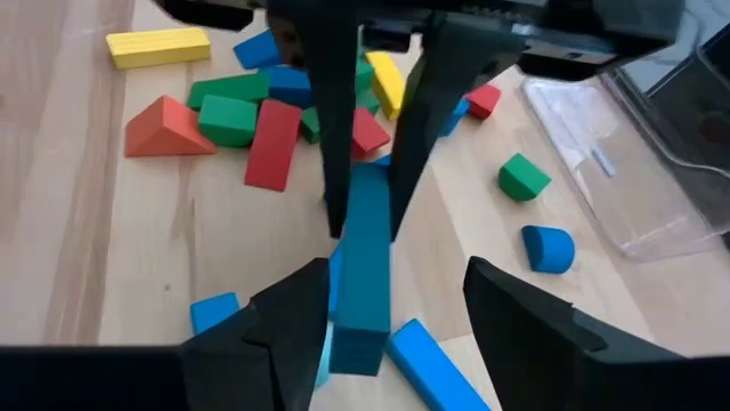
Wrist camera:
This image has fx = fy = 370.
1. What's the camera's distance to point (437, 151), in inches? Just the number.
13.1
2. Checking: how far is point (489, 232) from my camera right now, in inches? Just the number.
11.9
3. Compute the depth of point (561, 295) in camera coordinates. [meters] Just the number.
0.288
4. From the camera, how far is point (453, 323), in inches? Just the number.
9.9
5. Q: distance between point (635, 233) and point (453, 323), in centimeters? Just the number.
22.1
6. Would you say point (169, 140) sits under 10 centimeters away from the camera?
no
